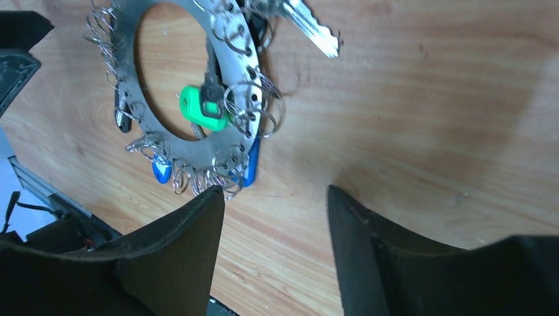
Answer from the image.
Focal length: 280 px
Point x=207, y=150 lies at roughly 191 millimeters from the camera.
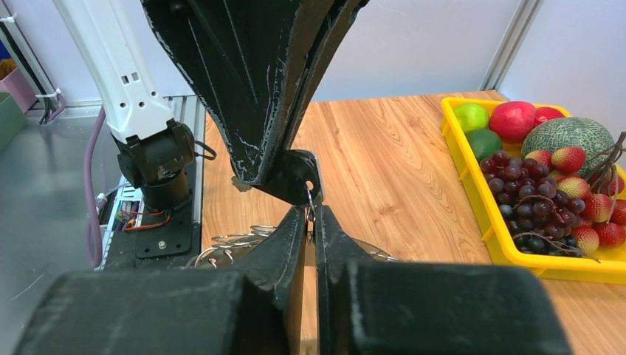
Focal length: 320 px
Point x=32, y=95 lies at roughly 623 millimeters from the camera.
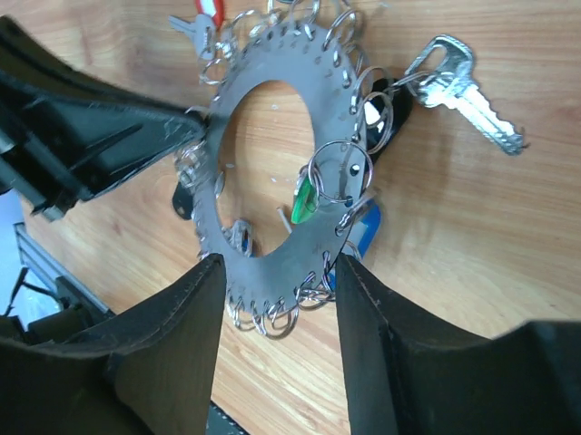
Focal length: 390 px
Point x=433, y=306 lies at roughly 176 millimeters from the camera.
